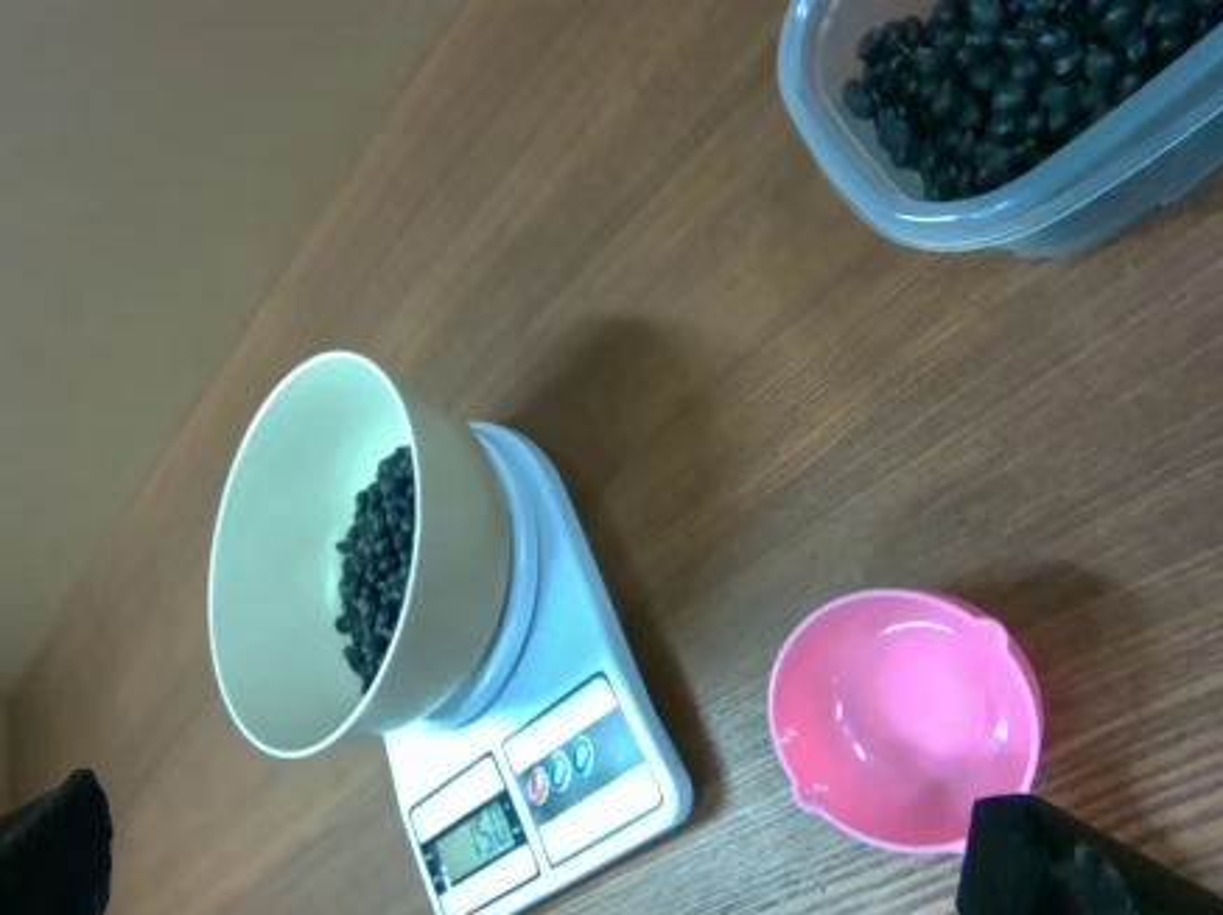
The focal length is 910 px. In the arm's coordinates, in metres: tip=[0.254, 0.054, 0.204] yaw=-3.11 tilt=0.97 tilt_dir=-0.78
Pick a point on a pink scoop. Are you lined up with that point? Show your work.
Pink scoop: at (905, 689)
Going straight down, the gripper lands at: (1116, 756)
Error right in the picture ≈ -0.051 m
Error up in the picture ≈ 0.019 m
Picture right, in the arm's axes = (cos(yaw), sin(yaw)) = (cos(-3.11), sin(-3.11)) = (-1.000, -0.032)
Picture up, in the arm's axes = (-sin(yaw), cos(yaw)) = (0.032, -1.000)
Move = error right * picture right + error up * picture up = -0.051 * (-1.000, -0.032) + 0.019 * (0.032, -1.000) = (0.052, -0.017) m
Target = tip + move = (0.254, 0.054) + (0.052, -0.017) = (0.306, 0.037) m
Length of the move = sqrt(0.052^2 + (-0.017)^2) = 0.055 m
Lined up (within 0.02 m)? 0.055 >= 0.02, so no
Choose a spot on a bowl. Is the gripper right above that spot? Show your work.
Bowl: at (340, 418)
Going straight down, the gripper lands at: (1116, 756)
Error right in the picture ≈ -0.283 m
Error up in the picture ≈ 0.141 m
Picture right, in the arm's axes = (cos(yaw), sin(yaw)) = (cos(-3.11), sin(-3.11)) = (-1.000, -0.032)
Picture up, in the arm's axes = (-sin(yaw), cos(yaw)) = (0.032, -1.000)
Move = error right * picture right + error up * picture up = -0.283 * (-1.000, -0.032) + 0.141 * (0.032, -1.000) = (0.288, -0.132) m
Target = tip + move = (0.254, 0.054) + (0.288, -0.132) = (0.542, -0.078) m
Length of the move = sqrt(0.288^2 + (-0.132)^2) = 0.317 m
Lined up (within 0.02 m)? 0.317 >= 0.02, so no
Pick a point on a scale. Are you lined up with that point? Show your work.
Scale: at (538, 770)
Going straight down, the gripper lands at: (1116, 756)
Error right in the picture ≈ -0.205 m
Error up in the picture ≈ -0.014 m
Picture right, in the arm's axes = (cos(yaw), sin(yaw)) = (cos(-3.11), sin(-3.11)) = (-1.000, -0.032)
Picture up, in the arm's axes = (-sin(yaw), cos(yaw)) = (0.032, -1.000)
Move = error right * picture right + error up * picture up = -0.205 * (-1.000, -0.032) + (-0.014) * (0.032, -1.000) = (0.205, 0.021) m
Target = tip + move = (0.254, 0.054) + (0.205, 0.021) = (0.459, 0.075) m
Length of the move = sqrt(0.205^2 + 0.021^2) = 0.206 m
Lined up (within 0.02 m)? 0.206 >= 0.02, so no
